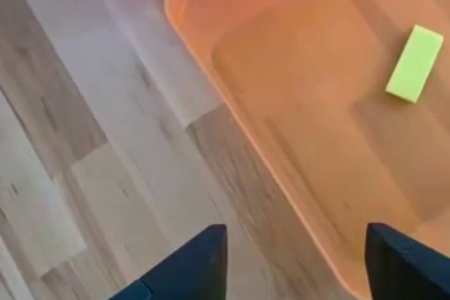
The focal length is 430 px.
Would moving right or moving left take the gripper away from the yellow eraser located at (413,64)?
Left
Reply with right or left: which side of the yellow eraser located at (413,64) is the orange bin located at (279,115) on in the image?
Left
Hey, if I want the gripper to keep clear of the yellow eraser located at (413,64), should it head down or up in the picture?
Down
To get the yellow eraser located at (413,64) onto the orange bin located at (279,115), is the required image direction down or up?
Down
